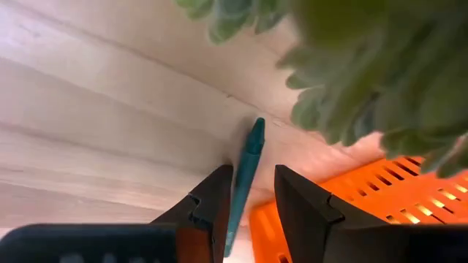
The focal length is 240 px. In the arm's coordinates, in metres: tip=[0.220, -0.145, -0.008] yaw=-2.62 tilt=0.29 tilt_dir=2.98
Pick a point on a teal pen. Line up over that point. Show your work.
Teal pen: at (245, 175)
Where the gripper would land: (255, 172)
Error right in the picture ≈ -0.005 m
Error up in the picture ≈ 0.001 m
Picture right, in the arm's axes = (cos(yaw), sin(yaw)) = (cos(-2.62), sin(-2.62)) = (-0.867, -0.498)
Picture up, in the arm's axes = (-sin(yaw), cos(yaw)) = (0.498, -0.867)
Move = error right * picture right + error up * picture up = -0.005 * (-0.867, -0.498) + 0.001 * (0.498, -0.867) = (0.005, 0.002) m
Target = tip + move = (0.220, -0.145) + (0.005, 0.002) = (0.225, -0.143) m
Length of the move = sqrt(0.005^2 + 0.002^2) = 0.005 m
Lined up to begin with (within 0.02 m)? 0.005 < 0.02, so yes
